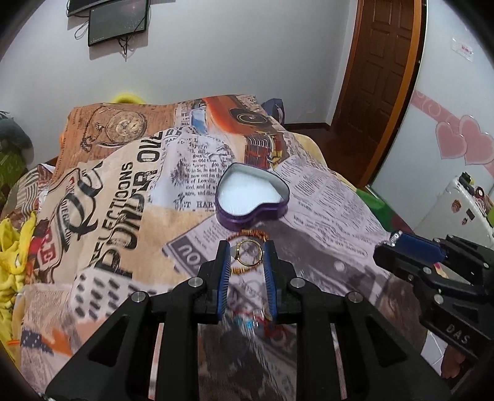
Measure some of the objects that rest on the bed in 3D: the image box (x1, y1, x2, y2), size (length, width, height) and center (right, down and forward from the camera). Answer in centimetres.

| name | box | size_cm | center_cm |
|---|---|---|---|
| purple heart-shaped tin | [215, 163, 290, 231] | [9.1, 8.6, 1.8] | [0.9, -0.1, 25.3] |

